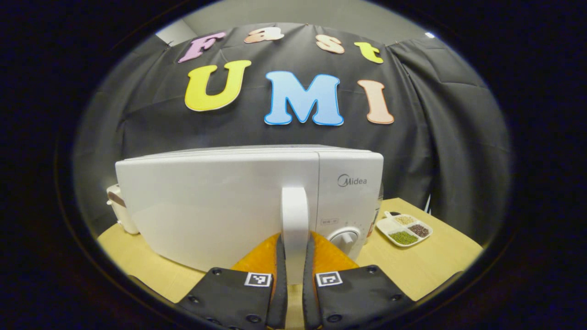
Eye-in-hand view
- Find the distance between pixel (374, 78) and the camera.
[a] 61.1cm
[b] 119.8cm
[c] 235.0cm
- a
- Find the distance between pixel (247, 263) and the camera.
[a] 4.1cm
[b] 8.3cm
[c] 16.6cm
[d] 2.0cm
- b
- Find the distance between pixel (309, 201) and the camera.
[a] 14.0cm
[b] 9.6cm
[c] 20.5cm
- a
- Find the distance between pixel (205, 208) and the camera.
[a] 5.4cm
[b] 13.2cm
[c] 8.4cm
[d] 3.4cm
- b
